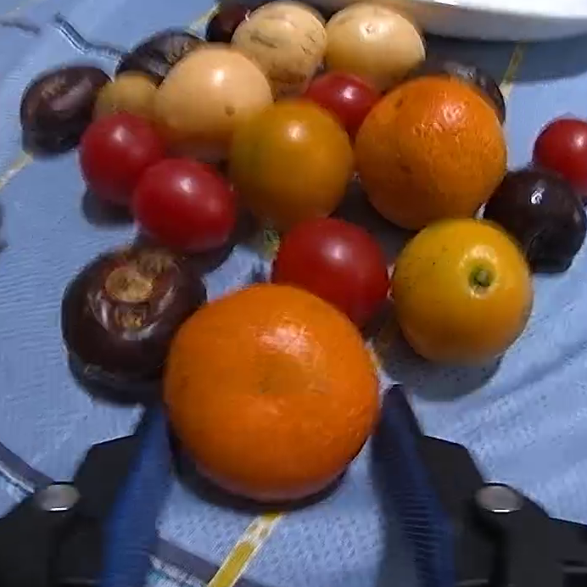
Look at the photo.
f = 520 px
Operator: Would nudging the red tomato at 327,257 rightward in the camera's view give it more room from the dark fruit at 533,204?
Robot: no
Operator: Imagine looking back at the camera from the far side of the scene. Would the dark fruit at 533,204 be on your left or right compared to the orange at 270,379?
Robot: left
